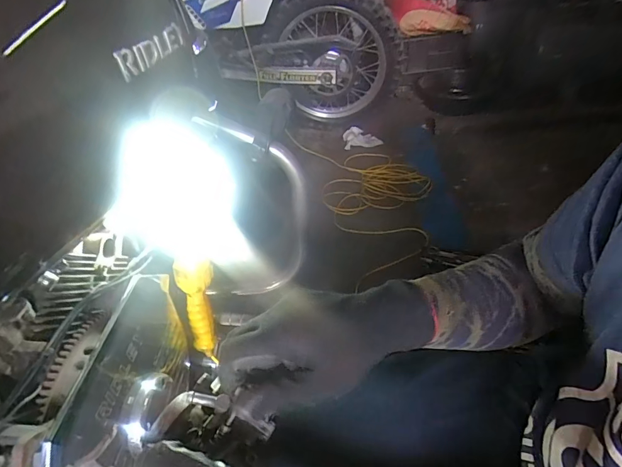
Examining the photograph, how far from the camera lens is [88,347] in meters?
0.42

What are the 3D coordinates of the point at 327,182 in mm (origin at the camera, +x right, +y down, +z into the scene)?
(65, -199, 1496)

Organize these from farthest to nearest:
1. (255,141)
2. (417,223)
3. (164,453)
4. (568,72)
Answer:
(568,72) → (417,223) → (255,141) → (164,453)

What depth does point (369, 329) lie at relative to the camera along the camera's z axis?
309mm

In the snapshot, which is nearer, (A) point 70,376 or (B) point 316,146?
(A) point 70,376

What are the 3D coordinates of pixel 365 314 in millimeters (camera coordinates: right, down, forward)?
(44, 66, 311)

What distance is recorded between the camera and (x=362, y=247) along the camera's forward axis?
1.23 meters

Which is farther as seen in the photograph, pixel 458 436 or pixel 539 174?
pixel 539 174

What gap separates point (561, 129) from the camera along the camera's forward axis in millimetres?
1573

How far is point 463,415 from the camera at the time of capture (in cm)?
38.6

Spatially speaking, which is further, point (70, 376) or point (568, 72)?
point (568, 72)

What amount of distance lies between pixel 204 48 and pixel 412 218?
0.85m

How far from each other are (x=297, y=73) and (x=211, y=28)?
1.324ft

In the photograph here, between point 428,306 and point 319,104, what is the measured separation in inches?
64.95

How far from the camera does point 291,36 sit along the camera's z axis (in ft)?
5.45

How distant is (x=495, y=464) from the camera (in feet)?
1.18

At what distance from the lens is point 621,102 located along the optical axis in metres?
1.51

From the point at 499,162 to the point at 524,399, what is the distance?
136.2 centimetres

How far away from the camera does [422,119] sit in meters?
2.04

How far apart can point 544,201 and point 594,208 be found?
1.14m

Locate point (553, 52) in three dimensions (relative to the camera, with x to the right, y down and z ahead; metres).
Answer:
(0.951, -0.708, 1.488)

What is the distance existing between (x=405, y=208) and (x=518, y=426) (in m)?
1.02

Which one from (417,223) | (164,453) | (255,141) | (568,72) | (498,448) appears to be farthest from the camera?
(568,72)
